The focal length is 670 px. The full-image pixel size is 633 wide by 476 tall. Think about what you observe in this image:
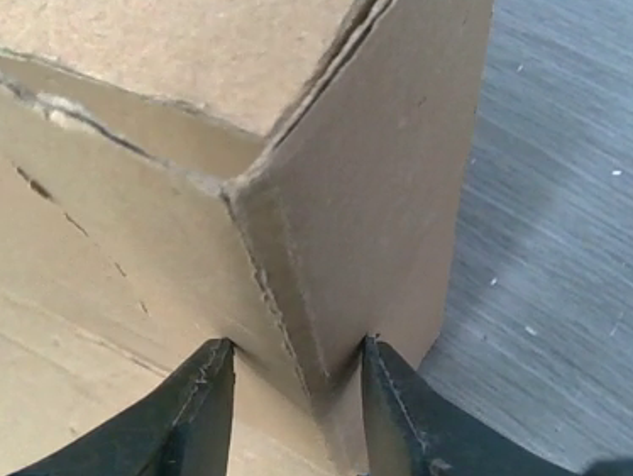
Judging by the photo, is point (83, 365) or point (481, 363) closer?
point (481, 363)

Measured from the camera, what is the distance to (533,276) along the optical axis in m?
0.236

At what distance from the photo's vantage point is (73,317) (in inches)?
10.81

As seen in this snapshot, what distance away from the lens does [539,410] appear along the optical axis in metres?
0.225

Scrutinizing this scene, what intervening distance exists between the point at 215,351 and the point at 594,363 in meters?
0.148

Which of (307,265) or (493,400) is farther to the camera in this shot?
(493,400)

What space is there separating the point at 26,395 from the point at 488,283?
0.630 feet

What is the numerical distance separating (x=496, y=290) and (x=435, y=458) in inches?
6.53

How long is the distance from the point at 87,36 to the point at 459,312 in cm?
18.5

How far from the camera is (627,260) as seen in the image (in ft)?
0.757

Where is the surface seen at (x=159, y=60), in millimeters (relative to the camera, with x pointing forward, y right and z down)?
(76, -18, -20)

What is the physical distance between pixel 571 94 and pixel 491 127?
3.1 cm

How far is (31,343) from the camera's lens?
0.277 m

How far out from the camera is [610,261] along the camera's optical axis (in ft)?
0.761

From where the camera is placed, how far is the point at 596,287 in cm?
23.1

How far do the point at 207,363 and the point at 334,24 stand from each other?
0.235 ft

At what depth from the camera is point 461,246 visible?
24.5 cm

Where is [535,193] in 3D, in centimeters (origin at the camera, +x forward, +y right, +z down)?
(24.3, 8.0, -1.6)

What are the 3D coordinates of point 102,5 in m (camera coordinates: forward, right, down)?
(0.081, -0.026, -0.028)

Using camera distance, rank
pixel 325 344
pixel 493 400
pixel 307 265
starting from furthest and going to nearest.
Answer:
pixel 493 400
pixel 325 344
pixel 307 265

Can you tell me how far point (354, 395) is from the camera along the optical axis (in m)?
0.166

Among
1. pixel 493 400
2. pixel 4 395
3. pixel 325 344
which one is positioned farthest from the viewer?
pixel 4 395
